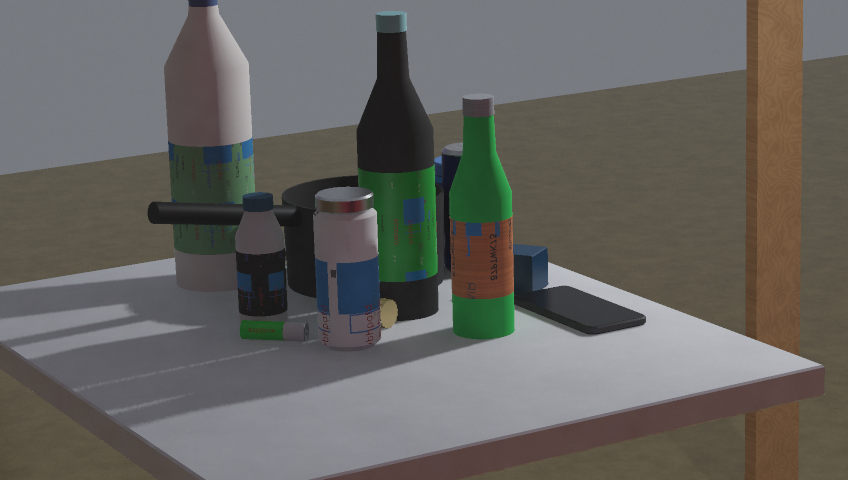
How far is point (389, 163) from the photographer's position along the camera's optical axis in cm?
223.8

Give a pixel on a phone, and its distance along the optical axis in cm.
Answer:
(579, 310), 226.4 cm

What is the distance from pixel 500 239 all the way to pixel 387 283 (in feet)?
0.47

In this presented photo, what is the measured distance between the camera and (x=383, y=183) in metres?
2.24

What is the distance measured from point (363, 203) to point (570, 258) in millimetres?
3658

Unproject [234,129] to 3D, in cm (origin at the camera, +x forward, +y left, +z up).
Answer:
(237.2, 19.5, 11.4)

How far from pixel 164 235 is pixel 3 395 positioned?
4.495 ft

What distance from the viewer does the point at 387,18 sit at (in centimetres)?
222.6

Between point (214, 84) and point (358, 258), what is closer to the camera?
point (358, 258)

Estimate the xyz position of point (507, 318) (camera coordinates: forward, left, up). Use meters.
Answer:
(2.212, -0.080, -0.075)

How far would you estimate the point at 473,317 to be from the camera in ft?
7.23

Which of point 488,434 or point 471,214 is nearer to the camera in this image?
point 488,434

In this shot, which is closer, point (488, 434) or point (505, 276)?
point (488, 434)

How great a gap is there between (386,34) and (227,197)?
274mm

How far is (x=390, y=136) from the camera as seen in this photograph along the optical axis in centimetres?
223.1

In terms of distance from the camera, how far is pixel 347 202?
2.14 m

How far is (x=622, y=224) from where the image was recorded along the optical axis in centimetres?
610.9

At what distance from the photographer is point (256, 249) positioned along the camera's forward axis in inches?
88.04
